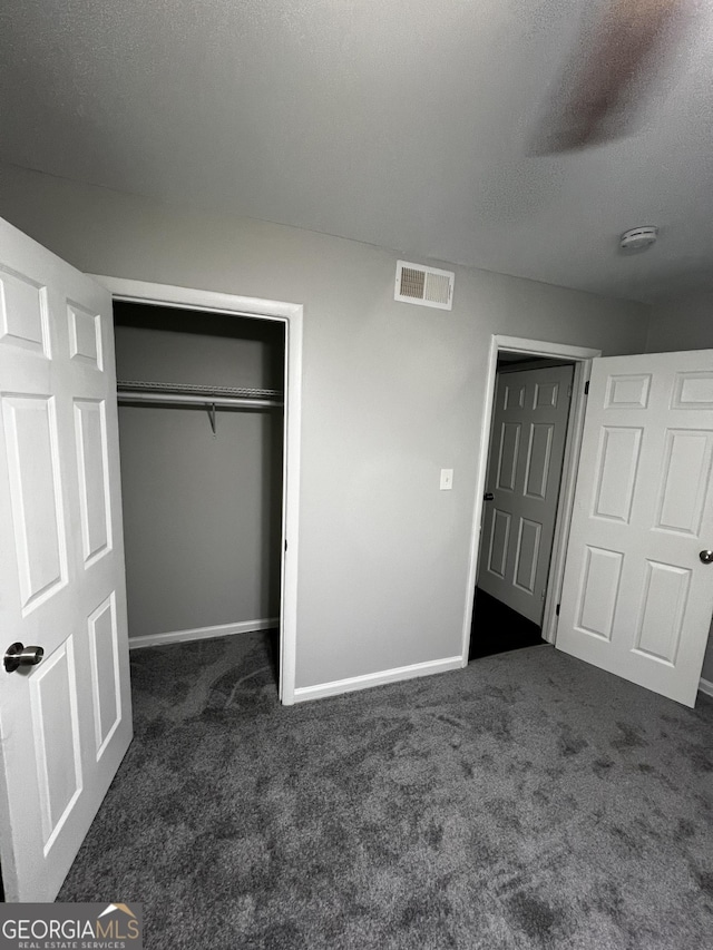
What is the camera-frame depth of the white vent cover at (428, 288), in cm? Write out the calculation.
Opposite edges: (395, 280), (453, 291)
Actual size parallel to the image plane ≈ 31.6 cm
Apparent size = √((453 - 395)² + (291 - 280)²) = 59 px
Focal length ≈ 410 px
Distance = focal length · actual size / apparent size = 410 · 31.6 / 59 = 219.6 cm
